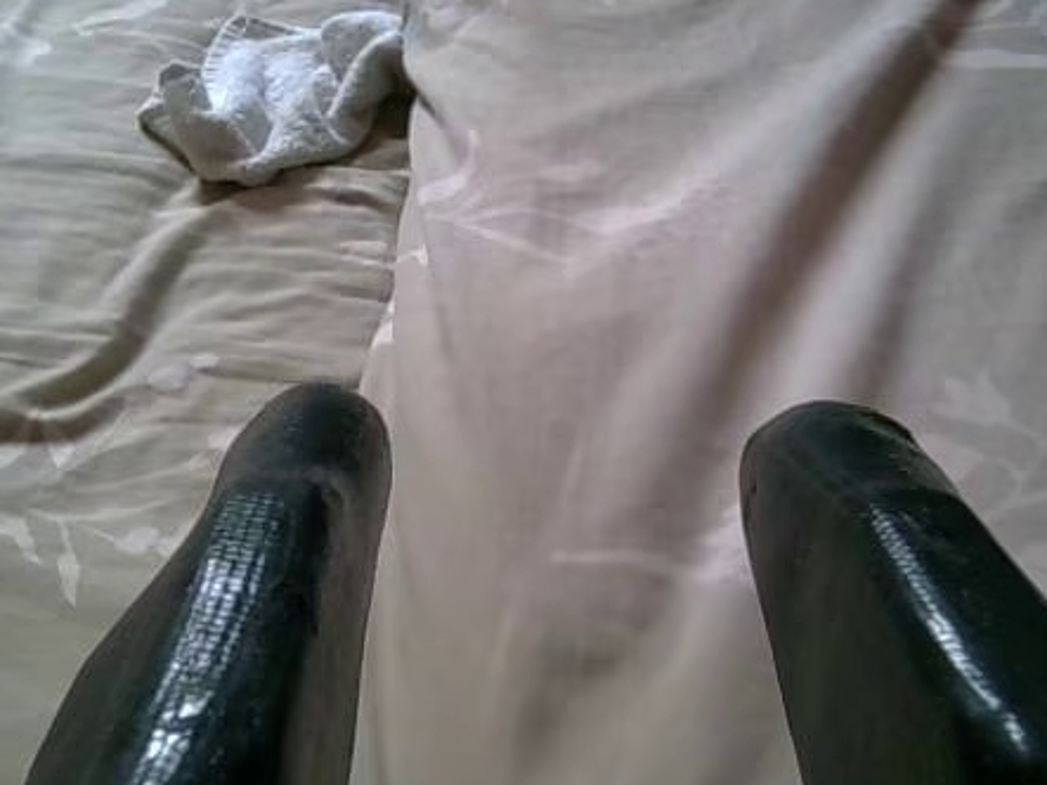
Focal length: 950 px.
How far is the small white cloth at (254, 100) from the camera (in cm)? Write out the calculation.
Actual size ≈ 14.8 cm
Edges: (144, 105), (387, 95)
Apparent size = √((387 - 144)² + (105 - 95)²) = 243 px
Depth = focal length × actual size / apparent size = 950 × 14.8 / 243 = 57.9 cm
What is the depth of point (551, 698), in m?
0.240
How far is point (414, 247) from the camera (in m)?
0.414
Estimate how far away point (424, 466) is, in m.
0.312
